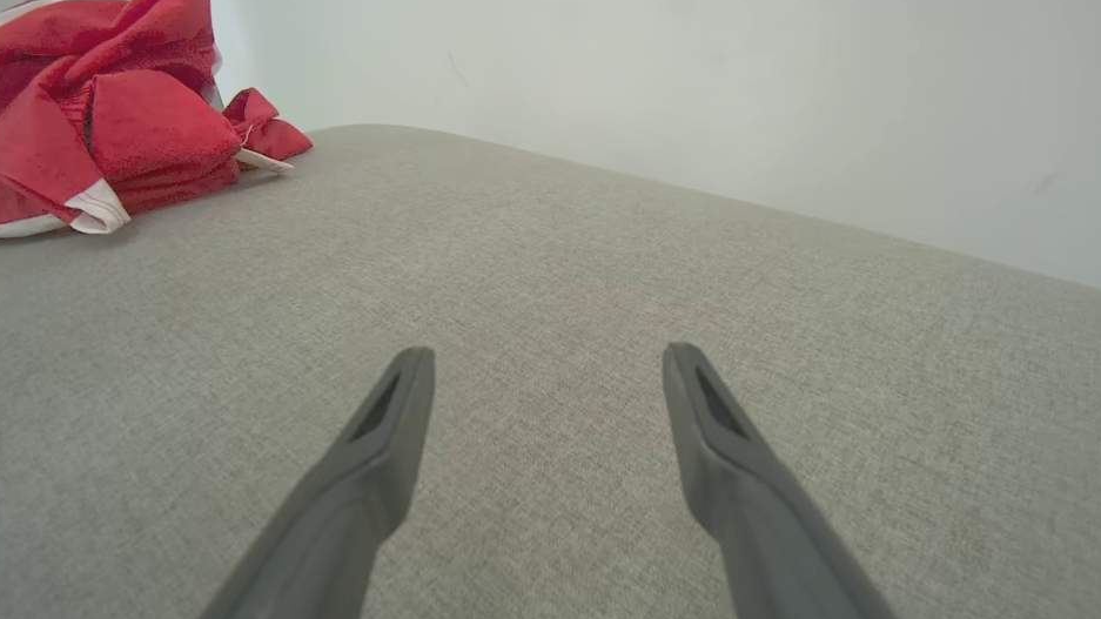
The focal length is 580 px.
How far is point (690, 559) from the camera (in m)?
0.138
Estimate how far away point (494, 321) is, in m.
0.226
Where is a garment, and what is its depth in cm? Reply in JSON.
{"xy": [80, 125], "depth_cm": 31.4}
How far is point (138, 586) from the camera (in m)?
0.144
